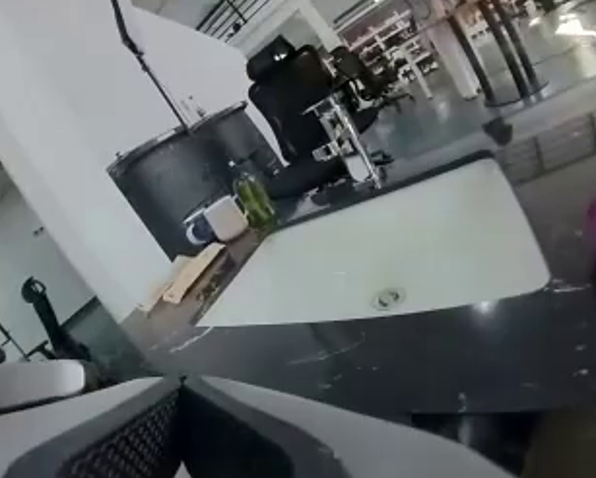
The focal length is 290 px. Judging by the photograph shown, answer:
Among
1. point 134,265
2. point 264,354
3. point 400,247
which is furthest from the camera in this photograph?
point 134,265

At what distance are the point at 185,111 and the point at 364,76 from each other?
282.7cm

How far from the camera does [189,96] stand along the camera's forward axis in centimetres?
224.7

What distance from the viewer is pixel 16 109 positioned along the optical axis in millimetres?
678

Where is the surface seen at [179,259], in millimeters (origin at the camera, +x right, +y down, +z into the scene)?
(-299, 54, 711)

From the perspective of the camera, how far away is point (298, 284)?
1.313ft

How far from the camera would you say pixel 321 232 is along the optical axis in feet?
1.715

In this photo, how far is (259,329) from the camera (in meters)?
0.332

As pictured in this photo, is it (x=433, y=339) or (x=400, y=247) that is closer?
(x=433, y=339)

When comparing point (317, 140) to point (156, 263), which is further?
point (317, 140)

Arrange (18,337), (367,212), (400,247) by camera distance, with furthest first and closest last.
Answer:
1. (18,337)
2. (367,212)
3. (400,247)

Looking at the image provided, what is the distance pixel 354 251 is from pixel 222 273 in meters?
0.262

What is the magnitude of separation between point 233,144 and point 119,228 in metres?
1.260

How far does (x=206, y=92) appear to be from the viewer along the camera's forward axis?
249.2cm

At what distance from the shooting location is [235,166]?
2.130ft

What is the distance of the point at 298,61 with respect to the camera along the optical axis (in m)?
1.619

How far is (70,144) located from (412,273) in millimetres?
1160

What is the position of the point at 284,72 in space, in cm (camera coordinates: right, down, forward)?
(-2.9, -99.9, 168.6)

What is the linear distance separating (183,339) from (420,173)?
0.446m

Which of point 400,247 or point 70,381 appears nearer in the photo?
point 70,381

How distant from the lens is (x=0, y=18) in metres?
0.632

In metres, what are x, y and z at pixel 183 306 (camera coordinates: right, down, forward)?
(-0.197, 0.123, 0.488)

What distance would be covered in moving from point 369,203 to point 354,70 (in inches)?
158.70
